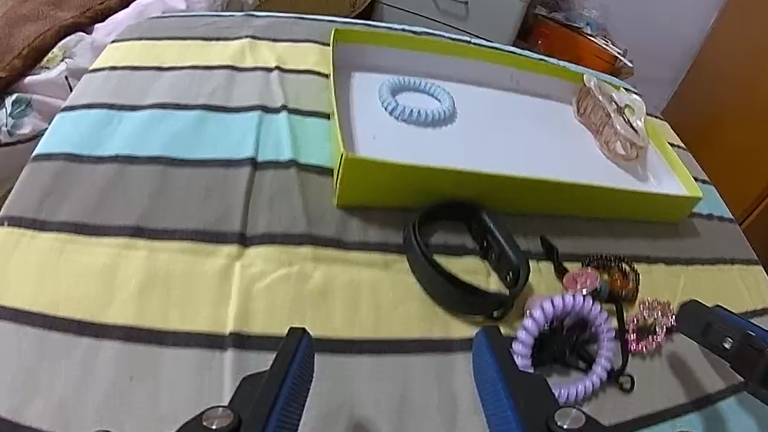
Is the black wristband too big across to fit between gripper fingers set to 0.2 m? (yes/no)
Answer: No
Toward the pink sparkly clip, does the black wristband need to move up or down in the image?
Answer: Down
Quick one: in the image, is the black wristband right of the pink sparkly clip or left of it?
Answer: Left
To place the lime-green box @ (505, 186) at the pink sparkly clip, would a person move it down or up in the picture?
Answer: Down
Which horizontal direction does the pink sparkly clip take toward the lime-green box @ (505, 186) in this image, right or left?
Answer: Left
